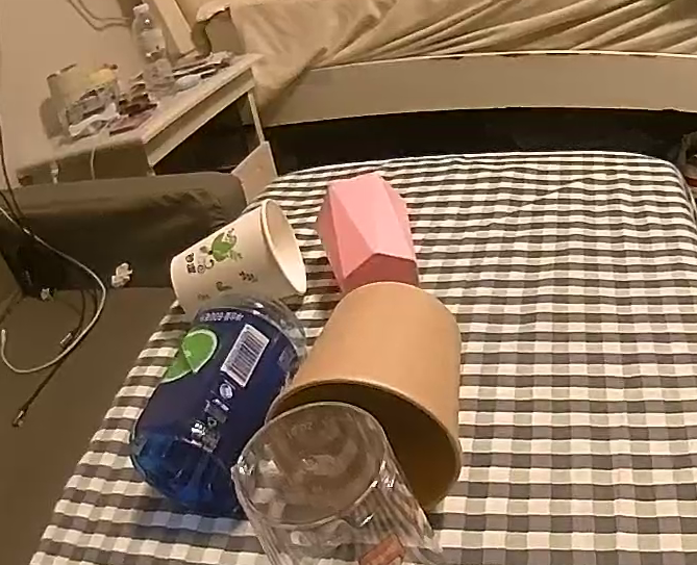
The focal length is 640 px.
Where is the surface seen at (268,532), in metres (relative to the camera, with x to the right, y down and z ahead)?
(-0.029, 0.080, 0.200)

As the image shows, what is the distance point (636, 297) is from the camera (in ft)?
1.223

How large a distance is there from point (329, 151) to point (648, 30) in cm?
91.5

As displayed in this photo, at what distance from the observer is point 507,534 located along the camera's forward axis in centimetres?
26.1

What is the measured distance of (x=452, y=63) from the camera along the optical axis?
1392mm

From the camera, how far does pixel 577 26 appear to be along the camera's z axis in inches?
49.55

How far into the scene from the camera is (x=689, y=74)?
1.205 meters

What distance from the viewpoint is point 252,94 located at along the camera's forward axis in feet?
4.945

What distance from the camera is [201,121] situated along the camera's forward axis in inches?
51.43

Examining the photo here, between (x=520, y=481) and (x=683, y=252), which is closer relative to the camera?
(x=520, y=481)

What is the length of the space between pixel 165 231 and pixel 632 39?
1.008 meters

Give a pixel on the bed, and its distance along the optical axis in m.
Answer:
(595,15), 1.229 m

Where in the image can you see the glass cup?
(350, 535)

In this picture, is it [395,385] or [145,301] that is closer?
[395,385]

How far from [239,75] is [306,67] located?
181 millimetres

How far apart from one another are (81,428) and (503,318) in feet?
1.877

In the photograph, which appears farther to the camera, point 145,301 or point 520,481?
point 145,301

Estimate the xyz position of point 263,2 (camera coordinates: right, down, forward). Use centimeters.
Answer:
(-24.8, -69.5, 149.7)

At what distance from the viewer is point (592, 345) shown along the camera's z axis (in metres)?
0.346
